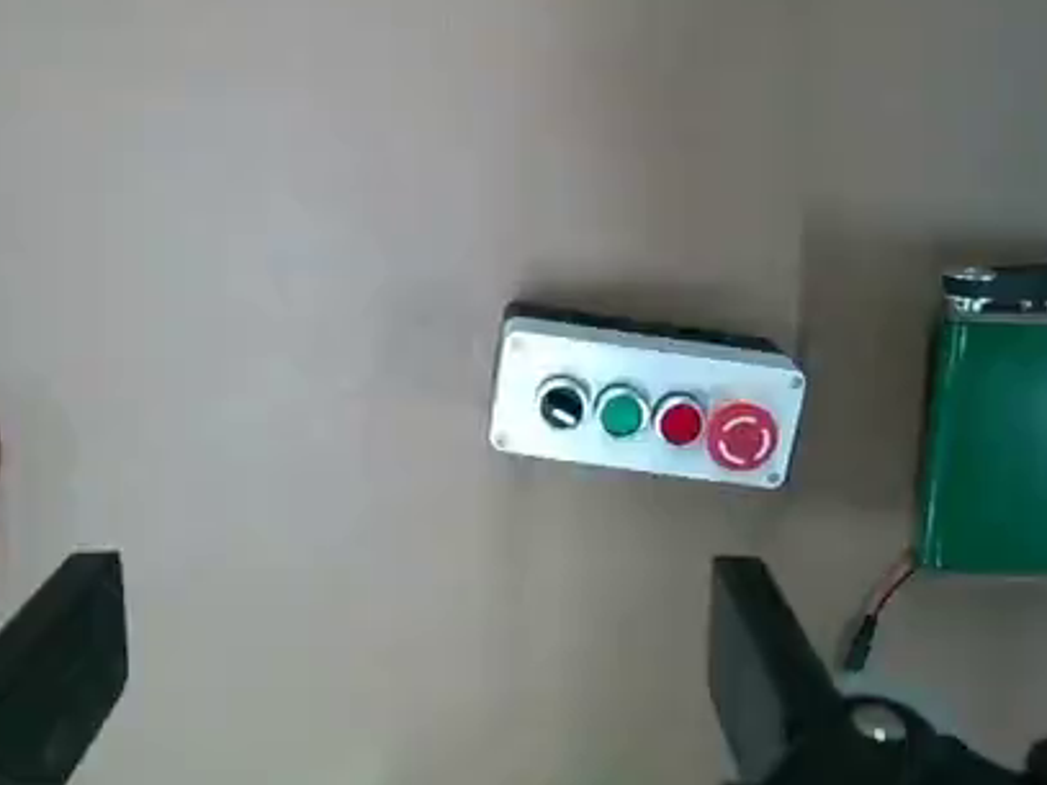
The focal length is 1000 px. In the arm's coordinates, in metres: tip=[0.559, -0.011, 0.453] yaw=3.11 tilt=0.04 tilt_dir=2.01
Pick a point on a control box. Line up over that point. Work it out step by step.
Control box: at (652, 400)
Where the gripper would land: (462, 208)
Gap right in the picture ≈ 0.106 m
Gap up in the picture ≈ -0.099 m
Picture right, in the arm's axes = (cos(yaw), sin(yaw)) = (cos(3.11), sin(3.11)) = (-1.000, 0.032)
Picture up, in the arm's axes = (-sin(yaw), cos(yaw)) = (-0.032, -1.000)
Move = gap right × picture right + gap up × picture up = 0.106 × (-1.000, 0.032) + (-0.099) × (-0.032, -1.000) = (-0.103, 0.102) m
Goal = tip + move = (0.559, -0.011) + (-0.103, 0.102) = (0.456, 0.091) m
Length of the move = √((-0.103)² + 0.102²) = 0.145 m
Lined up before the move (within 0.02 m)? 0.145 ≥ 0.02, so no
